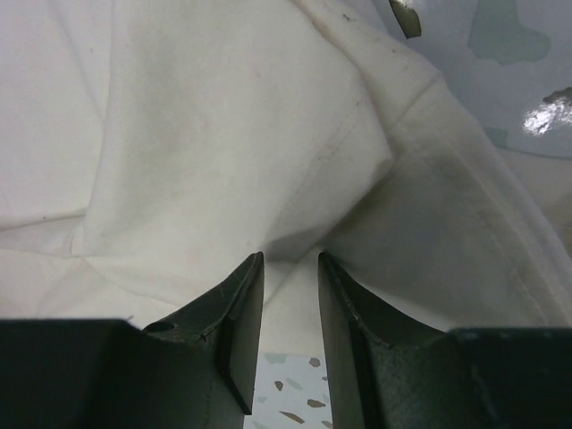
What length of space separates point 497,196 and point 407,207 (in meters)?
0.027

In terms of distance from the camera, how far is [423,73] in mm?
96

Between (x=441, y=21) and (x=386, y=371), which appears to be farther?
(x=441, y=21)

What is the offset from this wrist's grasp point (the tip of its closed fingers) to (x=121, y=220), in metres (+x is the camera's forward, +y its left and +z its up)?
(0.024, 0.084, 0.018)

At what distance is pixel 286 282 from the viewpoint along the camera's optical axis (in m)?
0.166

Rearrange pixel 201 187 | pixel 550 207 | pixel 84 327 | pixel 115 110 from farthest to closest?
1. pixel 201 187
2. pixel 115 110
3. pixel 550 207
4. pixel 84 327

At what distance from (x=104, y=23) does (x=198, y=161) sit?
0.216 ft

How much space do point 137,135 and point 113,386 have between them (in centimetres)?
12.3

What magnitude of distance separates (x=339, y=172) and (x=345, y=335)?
0.062m

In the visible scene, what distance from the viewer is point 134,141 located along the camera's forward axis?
0.139m

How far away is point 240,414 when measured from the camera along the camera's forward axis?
0.088 metres

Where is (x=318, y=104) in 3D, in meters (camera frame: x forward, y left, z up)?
(0.113, -0.008, 0.037)

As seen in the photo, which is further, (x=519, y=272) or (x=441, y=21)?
(x=519, y=272)

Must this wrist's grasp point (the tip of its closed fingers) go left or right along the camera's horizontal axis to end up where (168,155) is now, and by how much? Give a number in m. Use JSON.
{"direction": "left", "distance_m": 0.051}

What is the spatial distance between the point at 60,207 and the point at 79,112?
0.279 ft

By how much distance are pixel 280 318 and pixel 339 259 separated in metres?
0.055

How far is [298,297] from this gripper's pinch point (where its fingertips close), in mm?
26

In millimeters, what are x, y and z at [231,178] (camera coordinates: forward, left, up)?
(146, 26, 17)

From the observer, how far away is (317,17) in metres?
0.100

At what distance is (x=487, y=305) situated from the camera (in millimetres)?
126

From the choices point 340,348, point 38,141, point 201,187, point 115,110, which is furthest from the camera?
point 38,141

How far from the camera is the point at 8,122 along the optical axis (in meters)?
0.209

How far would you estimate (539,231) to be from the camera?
0.348 feet

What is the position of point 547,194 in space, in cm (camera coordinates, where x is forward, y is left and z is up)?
(10.4, -7.6, 0.8)

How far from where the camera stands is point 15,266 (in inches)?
12.42

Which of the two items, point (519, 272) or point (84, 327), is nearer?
point (84, 327)

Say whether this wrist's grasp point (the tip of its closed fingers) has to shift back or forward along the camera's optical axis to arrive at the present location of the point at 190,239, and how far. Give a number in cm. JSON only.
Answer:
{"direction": "forward", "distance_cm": 2.2}
